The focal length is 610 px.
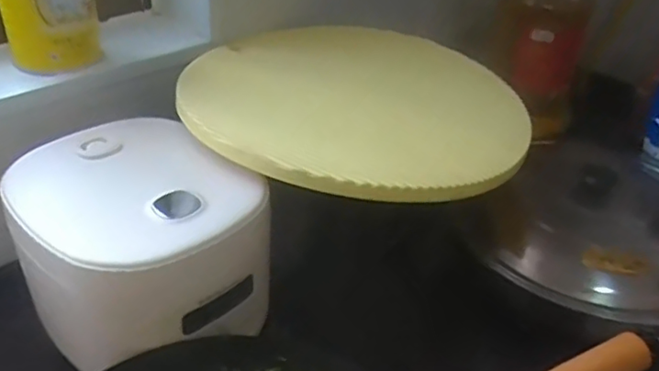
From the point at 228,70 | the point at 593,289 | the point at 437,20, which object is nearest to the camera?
the point at 593,289

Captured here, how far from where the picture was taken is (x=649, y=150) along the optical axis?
885mm

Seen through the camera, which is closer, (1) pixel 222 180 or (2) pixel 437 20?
(1) pixel 222 180

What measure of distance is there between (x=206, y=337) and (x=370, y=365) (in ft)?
1.02

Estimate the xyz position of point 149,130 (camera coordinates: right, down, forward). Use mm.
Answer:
(-192, -58, 653)

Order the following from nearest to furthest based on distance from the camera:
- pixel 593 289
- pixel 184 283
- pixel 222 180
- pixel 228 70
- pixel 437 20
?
pixel 184 283 → pixel 222 180 → pixel 593 289 → pixel 228 70 → pixel 437 20

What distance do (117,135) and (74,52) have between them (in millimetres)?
121

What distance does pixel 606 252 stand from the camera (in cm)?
64.5

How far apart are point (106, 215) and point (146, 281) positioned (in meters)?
0.09

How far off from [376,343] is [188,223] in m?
0.36

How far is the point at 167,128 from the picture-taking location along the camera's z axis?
65.5 centimetres

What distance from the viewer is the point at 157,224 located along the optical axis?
21.06 inches

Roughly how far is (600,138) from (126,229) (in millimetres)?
852

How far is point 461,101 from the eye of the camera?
0.71m

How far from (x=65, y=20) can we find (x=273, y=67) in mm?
244

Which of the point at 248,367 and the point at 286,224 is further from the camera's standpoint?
the point at 286,224

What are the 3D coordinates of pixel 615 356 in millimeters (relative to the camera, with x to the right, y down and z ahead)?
(239, 143, 513)

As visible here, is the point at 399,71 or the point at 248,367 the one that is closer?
the point at 248,367

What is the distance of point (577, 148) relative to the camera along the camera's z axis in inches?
33.53

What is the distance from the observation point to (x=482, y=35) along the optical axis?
3.903ft

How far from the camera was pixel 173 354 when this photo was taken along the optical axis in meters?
0.56

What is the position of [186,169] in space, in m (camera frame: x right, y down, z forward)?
(-0.138, -0.016, 0.592)

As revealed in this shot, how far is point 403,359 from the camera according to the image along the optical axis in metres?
0.79
